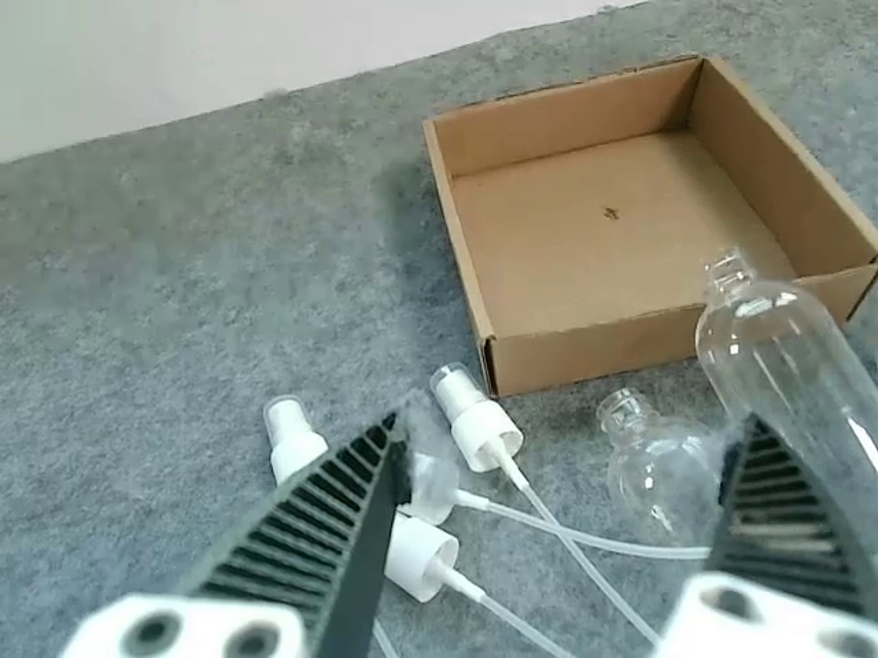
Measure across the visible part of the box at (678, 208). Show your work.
Physical size ≈ 15.2 cm
Endpoints: (455, 259), (830, 175)
Apparent size = √((830 − 455)² + (259 − 175)²) = 384 px
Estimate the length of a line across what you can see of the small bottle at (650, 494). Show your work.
Physical size ≈ 4.9 cm
Endpoints: (644, 540), (663, 415)
Apparent size = √((663 − 644)² + (540 − 415)²) = 126 px
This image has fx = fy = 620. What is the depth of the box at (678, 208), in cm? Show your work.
Distance from the camera = focal length × physical size / apparent size = 620 × 15.2 / 384 = 24.5 cm
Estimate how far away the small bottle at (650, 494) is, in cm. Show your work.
Distance from the camera = focal length × physical size / apparent size = 620 × 4.9 / 126 = 24.1 cm
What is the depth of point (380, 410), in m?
0.26
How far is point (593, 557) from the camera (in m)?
0.21
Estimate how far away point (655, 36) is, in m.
0.41
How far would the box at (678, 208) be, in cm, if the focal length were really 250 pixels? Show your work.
Distance from the camera = focal length × physical size / apparent size = 250 × 15.2 / 384 = 9.9 cm
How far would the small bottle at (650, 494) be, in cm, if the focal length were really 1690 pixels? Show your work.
Distance from the camera = focal length × physical size / apparent size = 1690 × 4.9 / 126 = 65.7 cm
